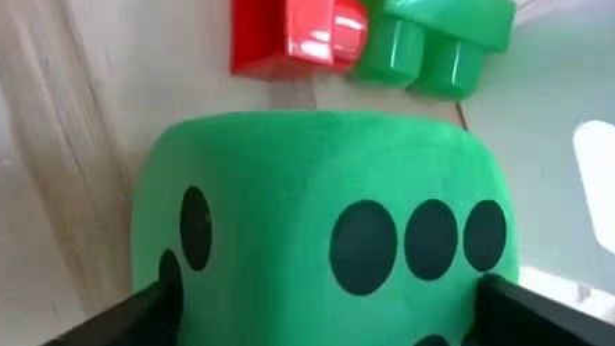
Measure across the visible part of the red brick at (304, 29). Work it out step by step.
Physical size ≈ 4.4 cm
Edges: (231, 29), (367, 29)
Size in pixels = 367 − 231 = 136 px
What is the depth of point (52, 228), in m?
0.131
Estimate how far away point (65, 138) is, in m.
0.130
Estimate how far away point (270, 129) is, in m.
0.082
